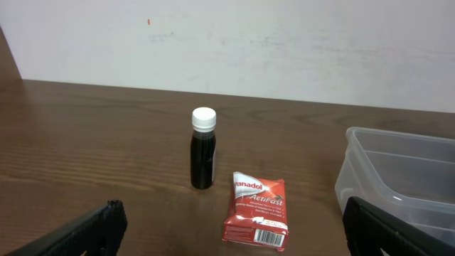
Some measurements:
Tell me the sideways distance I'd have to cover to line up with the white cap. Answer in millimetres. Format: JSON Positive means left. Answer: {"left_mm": 30}
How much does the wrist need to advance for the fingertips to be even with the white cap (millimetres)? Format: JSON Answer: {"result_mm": 189}
